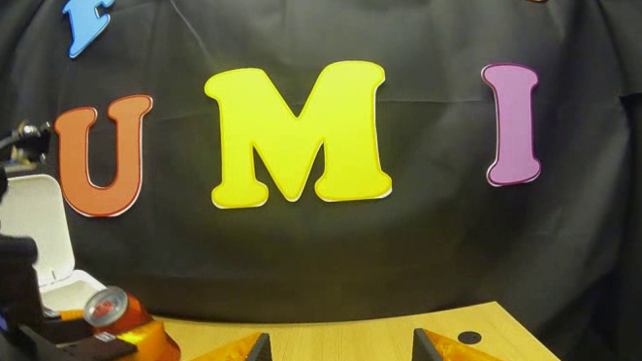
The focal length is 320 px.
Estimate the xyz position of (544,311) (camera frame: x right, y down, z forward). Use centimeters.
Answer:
(61.0, 40.3, 61.3)

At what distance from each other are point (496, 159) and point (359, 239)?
0.347 meters

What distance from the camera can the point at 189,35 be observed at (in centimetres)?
59.6

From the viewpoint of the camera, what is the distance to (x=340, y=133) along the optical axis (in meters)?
0.593

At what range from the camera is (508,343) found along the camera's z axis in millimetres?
481

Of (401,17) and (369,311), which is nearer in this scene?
(401,17)

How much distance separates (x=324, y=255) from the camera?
0.625 m

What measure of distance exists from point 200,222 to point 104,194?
0.274 metres

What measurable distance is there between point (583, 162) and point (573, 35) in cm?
39.0

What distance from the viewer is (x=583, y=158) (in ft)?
1.798

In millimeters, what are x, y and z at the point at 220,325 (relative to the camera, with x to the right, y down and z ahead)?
(-260, 405, 670)

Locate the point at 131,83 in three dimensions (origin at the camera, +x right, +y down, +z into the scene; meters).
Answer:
(-0.449, -0.262, 0.597)

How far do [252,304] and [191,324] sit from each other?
196mm

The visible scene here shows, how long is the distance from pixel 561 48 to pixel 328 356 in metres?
0.989

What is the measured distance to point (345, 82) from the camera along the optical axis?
585 millimetres

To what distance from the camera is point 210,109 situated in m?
0.603

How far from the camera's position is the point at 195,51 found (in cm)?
59.8

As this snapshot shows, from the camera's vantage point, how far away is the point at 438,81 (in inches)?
22.60

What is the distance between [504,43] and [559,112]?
0.729 feet
